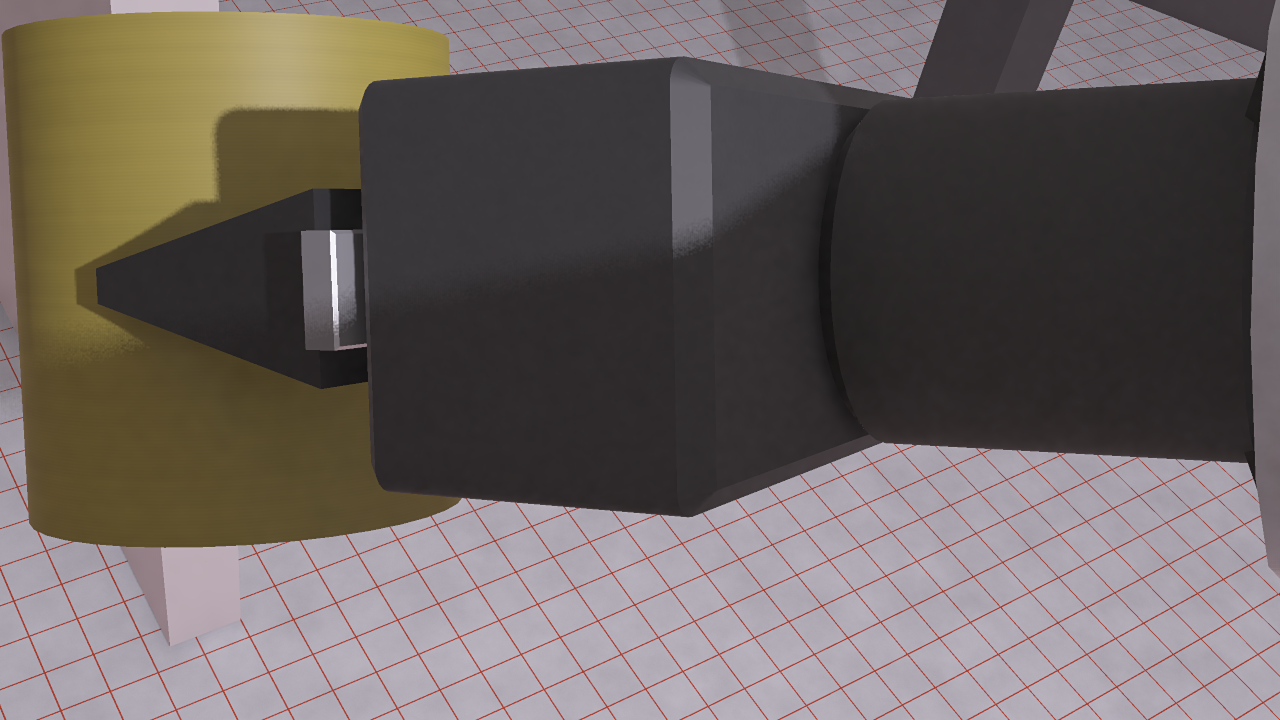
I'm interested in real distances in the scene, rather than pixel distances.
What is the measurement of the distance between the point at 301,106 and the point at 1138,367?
13.6cm

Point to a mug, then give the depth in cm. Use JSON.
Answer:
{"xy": [141, 178], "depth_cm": 24.2}

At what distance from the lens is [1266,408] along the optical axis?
0.561 feet

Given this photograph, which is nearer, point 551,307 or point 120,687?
point 551,307

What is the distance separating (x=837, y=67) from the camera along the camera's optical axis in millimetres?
2368

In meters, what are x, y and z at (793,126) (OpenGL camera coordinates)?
(0.020, 0.031, -0.203)

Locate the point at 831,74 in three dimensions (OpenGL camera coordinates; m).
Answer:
(0.295, 0.440, -2.351)

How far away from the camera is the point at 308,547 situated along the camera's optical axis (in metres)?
1.564

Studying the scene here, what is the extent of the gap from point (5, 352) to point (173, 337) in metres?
1.570

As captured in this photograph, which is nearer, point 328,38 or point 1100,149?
point 1100,149

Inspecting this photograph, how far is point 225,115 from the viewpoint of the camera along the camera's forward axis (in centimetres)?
24.2

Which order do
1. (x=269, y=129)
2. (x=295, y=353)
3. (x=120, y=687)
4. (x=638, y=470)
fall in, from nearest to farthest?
(x=638, y=470)
(x=295, y=353)
(x=269, y=129)
(x=120, y=687)

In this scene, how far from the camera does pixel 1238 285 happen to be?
183mm

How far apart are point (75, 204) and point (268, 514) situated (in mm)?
59

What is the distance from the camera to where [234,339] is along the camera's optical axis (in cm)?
22.1

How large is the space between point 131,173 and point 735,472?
0.377 feet

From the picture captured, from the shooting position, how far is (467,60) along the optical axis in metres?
2.220

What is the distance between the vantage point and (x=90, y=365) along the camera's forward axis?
24.8 cm
